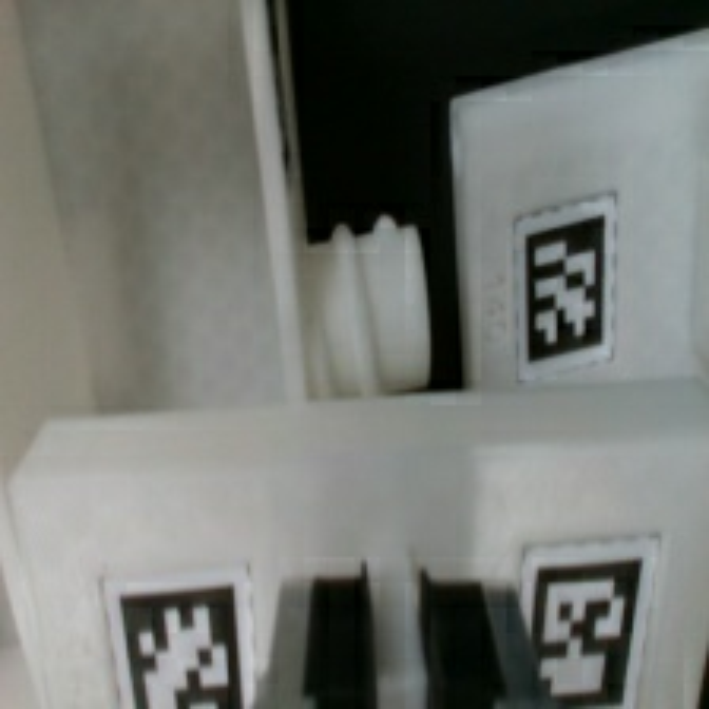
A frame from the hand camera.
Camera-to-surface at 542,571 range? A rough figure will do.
Relative to the camera, the surface at 542,571 sits at a depth of 8 cm.
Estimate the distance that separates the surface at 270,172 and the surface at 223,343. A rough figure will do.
The distance from the surface at 270,172 to the surface at 223,343 is 6 cm.
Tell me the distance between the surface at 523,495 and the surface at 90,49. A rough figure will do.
The segment joining the surface at 523,495 and the surface at 90,49 has a length of 11 cm.
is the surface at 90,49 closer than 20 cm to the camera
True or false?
true
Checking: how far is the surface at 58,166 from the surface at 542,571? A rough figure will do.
As the crow flies, the surface at 58,166 to the surface at 542,571 is 12 cm.
